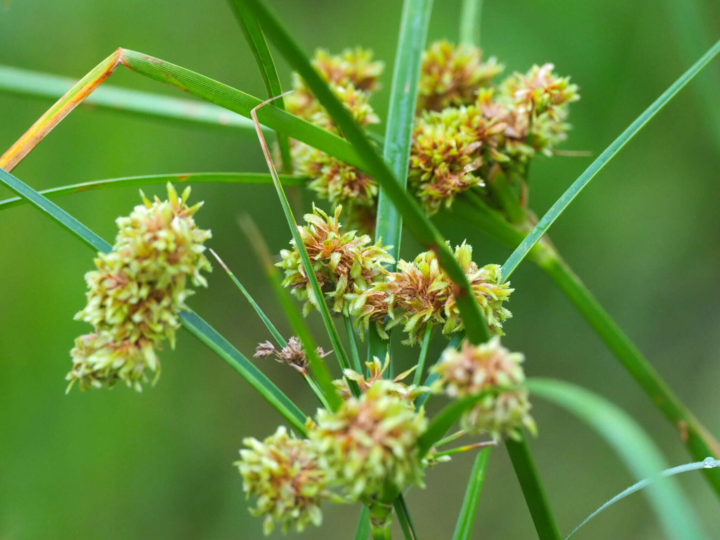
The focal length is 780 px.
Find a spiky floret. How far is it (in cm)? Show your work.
Pixel: (140, 290)
Opposite edges: (95, 385), (188, 188)
Size in pixels = √((188 - 95)² + (385 - 188)²) = 218 px
Real size ≈ 2.7 cm
Distance from the camera = focal length × real size / size in pixels = 780 × 2.7 / 218 = 9.7 cm
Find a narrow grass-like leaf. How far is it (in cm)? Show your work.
Pixel: (307, 268)
Opposite edges: (255, 108), (356, 395)
Size in pixels = √((356 - 255)² + (395 - 108)²) = 304 px
Real size ≈ 4.0 cm
Distance from the camera = focal length × real size / size in pixels = 780 × 4.0 / 304 = 10.3 cm
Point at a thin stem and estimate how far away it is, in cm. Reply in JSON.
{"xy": [423, 354], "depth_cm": 10.1}
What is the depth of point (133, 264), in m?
0.09
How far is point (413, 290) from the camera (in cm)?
10.7
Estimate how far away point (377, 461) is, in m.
0.08
